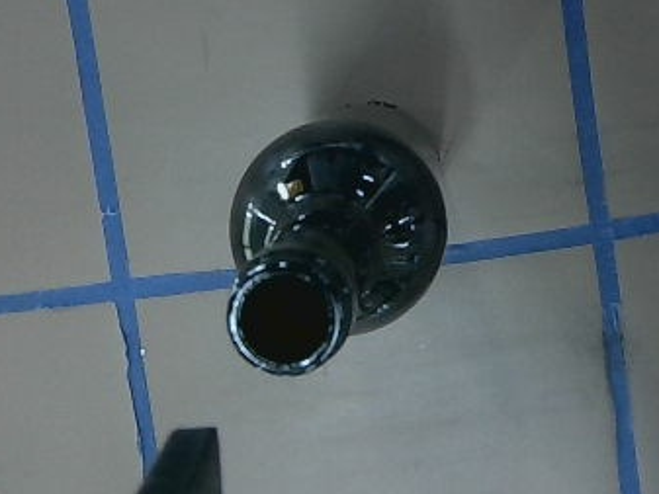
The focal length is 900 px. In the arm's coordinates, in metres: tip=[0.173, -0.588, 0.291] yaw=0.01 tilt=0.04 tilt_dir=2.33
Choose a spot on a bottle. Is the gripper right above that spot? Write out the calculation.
Bottle: pixel (339, 207)
Spot straight below the gripper: (459, 190)
Gap right in the image ≈ -0.039 m
Gap up in the image ≈ 0.023 m
Image right, in the arm's axes = (cos(yaw), sin(yaw)) = (cos(0.01), sin(0.01)) = (1.000, 0.010)
Image up, in the arm's axes = (-sin(yaw), cos(yaw)) = (-0.010, 1.000)
Move = gap right * image right + gap up * image up = -0.039 * (1.000, 0.010) + 0.023 * (-0.010, 1.000) = (-0.039, 0.023) m
Goal = tip + move = (0.173, -0.588) + (-0.039, 0.023) = (0.134, -0.565) m
Distance to move = sqrt((-0.039)^2 + 0.023^2) = 0.045 m
Lined up (within 0.02 m)? 0.045 >= 0.02, so no
